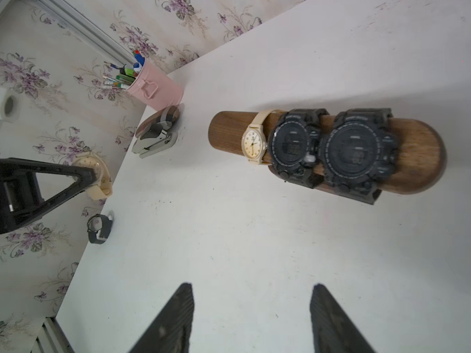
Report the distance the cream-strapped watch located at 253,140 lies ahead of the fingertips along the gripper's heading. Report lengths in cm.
around 16.7 cm
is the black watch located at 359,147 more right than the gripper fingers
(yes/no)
yes
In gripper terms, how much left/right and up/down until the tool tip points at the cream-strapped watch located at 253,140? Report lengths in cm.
0.4 cm right; 0.1 cm up
